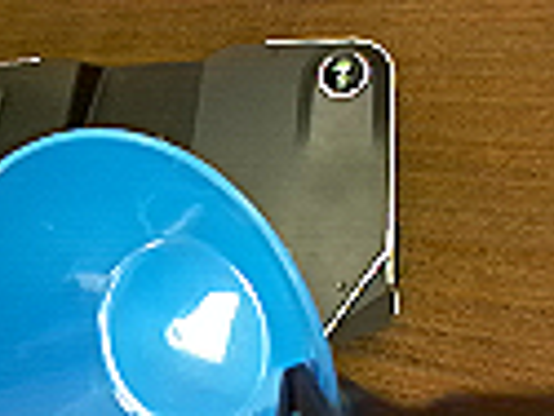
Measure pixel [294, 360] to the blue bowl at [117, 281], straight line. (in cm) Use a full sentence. The real-world distance between pixel [294, 360] and the blue bowl at [117, 281] is approximately 9.2 cm.
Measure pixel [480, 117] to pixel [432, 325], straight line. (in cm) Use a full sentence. The real-world distance between pixel [480, 117] and pixel [432, 325] is approximately 30.6 cm.
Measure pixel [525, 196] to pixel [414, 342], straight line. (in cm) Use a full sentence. The real-world distance between pixel [525, 196] and pixel [414, 342] is approximately 26.8 cm.
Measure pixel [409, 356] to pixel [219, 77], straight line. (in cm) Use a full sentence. The real-world distance between pixel [409, 356] and pixel [219, 77] is approximately 49.9 cm.
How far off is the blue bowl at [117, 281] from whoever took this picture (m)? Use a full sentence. Looking through the camera, the blue bowl at [117, 281] is about 0.185 m away.
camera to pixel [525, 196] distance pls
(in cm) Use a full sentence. The distance from the camera to pixel [525, 196] is 60.7 cm.
